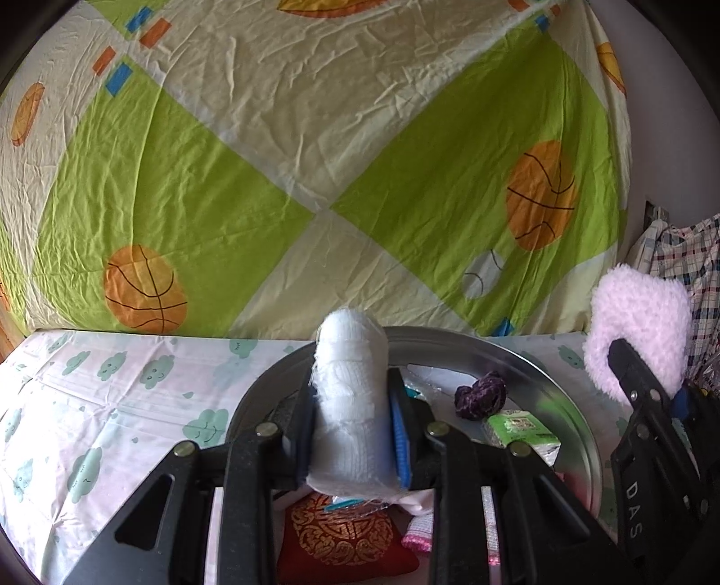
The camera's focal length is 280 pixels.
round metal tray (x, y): column 531, row 368
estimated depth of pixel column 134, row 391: 0.24m
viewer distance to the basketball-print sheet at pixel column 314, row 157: 0.24m
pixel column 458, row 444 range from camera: 0.07m
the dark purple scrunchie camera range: 0.20m
